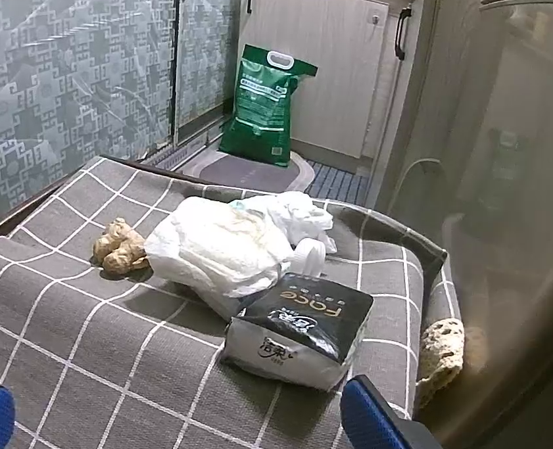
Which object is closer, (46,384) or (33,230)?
(46,384)

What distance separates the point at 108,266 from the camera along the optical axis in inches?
8.89

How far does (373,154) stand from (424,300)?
130.2cm

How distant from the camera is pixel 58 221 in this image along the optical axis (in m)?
0.26

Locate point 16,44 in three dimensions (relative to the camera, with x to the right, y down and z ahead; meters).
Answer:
(-0.410, -0.321, 0.527)

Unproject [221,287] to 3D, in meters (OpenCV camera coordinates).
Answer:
(-0.026, 0.031, 0.194)

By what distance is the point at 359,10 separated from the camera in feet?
4.11

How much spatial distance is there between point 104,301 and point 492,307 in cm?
22.5

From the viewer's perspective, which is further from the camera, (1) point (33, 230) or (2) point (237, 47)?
(2) point (237, 47)

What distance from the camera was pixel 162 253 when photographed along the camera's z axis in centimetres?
19.5

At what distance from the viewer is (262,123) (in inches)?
56.07

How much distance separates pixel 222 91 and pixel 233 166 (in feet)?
1.24

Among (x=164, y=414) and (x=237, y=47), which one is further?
(x=237, y=47)

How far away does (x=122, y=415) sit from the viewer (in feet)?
0.52

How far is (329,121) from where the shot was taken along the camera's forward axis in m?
1.49

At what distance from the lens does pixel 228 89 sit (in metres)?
1.62

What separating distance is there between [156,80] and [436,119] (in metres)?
0.76

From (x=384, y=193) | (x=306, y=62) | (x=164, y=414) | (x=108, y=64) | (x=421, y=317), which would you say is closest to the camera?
(x=164, y=414)

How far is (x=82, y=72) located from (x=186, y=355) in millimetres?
748

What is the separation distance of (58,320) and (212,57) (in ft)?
4.53

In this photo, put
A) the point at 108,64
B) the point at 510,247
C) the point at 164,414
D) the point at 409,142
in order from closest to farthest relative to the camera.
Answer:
the point at 164,414 < the point at 510,247 < the point at 409,142 < the point at 108,64

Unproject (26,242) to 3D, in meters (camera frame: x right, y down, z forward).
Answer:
(-0.163, 0.009, 0.229)

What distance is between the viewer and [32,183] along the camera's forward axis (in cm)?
67.4
